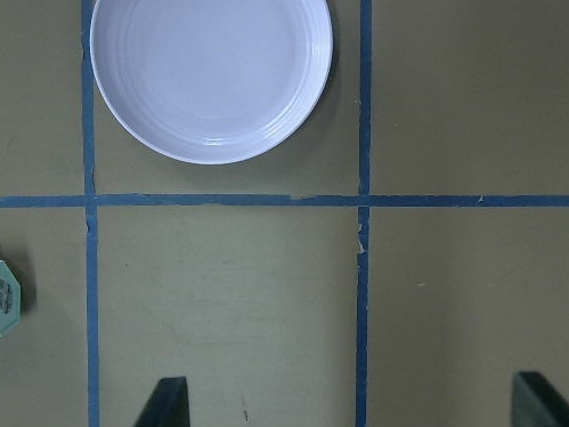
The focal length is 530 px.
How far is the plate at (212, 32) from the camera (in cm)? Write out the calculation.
True size ≈ 20.1 cm
Edges: (90, 42), (331, 42)
Size in pixels = 331 − 90 = 241 px
Distance from the camera = focal length × true size ÷ size in pixels = 530 × 20.1 ÷ 241 = 44.2 cm
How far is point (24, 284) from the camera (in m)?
0.478
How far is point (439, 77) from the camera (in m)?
0.461
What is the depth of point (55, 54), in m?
0.467
